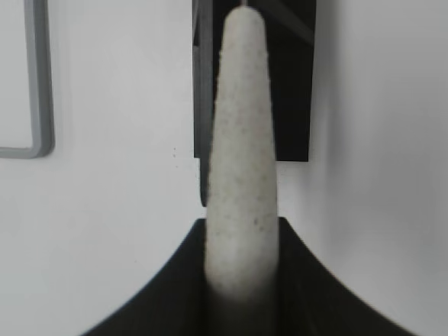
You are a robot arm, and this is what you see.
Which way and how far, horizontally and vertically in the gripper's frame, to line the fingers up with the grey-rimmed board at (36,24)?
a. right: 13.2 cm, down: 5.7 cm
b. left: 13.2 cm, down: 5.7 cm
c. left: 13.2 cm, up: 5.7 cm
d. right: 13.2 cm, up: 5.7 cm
c
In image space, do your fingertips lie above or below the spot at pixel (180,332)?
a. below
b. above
b
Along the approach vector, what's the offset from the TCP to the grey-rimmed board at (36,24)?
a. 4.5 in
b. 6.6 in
b
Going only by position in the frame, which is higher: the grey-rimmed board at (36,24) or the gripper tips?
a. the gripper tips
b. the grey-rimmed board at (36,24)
b
